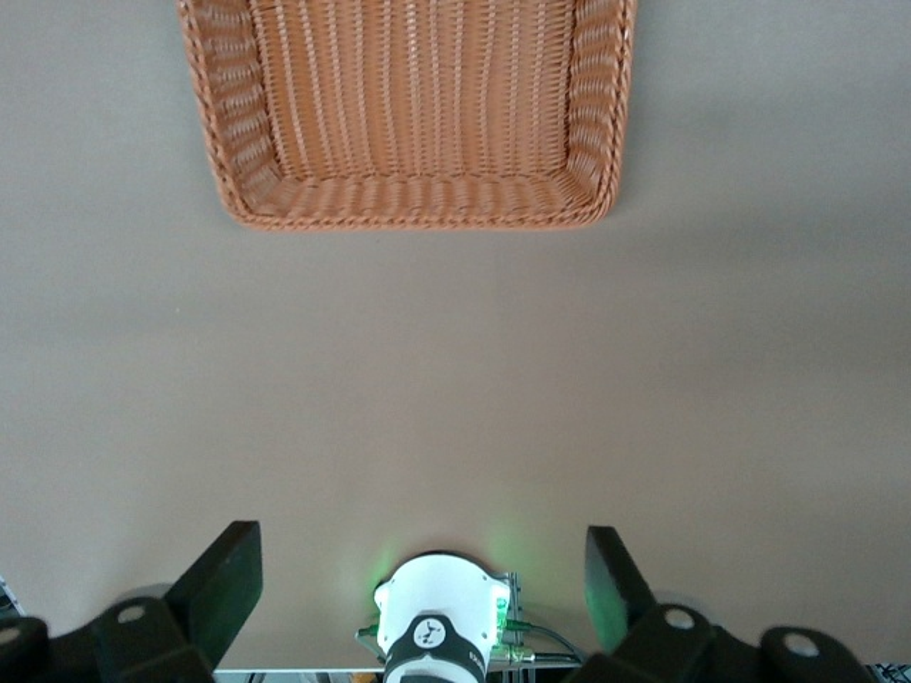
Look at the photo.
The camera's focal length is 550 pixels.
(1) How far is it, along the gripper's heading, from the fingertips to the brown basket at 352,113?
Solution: About 35.6 cm
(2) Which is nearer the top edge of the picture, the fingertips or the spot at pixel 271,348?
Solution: The spot at pixel 271,348
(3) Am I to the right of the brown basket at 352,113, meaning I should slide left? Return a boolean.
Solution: True
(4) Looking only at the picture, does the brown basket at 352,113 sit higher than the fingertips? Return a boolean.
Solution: True
